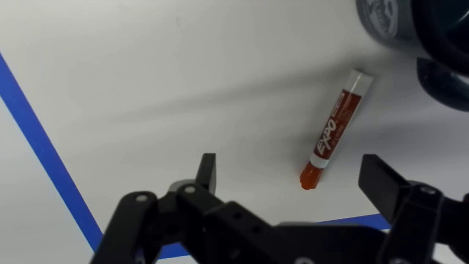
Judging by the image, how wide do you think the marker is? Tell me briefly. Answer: 1.7 centimeters wide.
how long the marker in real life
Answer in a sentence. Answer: That's around 12.0 centimeters.
